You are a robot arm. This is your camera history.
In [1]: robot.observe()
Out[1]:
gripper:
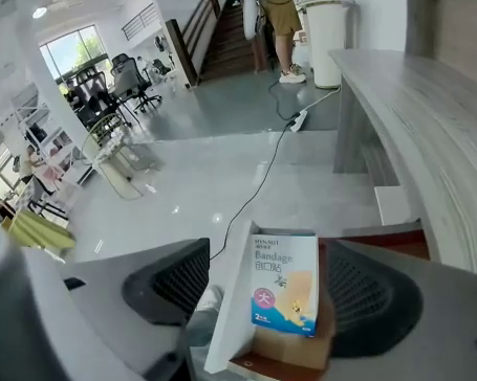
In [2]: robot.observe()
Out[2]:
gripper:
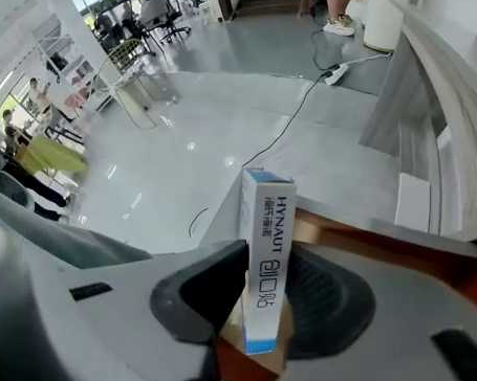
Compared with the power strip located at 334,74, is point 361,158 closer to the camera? No.
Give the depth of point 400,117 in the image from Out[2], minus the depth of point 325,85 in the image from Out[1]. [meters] -0.664 m.
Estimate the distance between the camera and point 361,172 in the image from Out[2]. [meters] ~0.687 m.
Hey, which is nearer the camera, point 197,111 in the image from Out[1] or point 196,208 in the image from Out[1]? Point 196,208 in the image from Out[1].
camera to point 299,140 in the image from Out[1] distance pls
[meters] ~0.908 m.
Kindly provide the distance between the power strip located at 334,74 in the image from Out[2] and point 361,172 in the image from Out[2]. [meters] ~0.542 m.
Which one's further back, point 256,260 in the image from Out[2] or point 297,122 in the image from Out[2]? Point 297,122 in the image from Out[2].
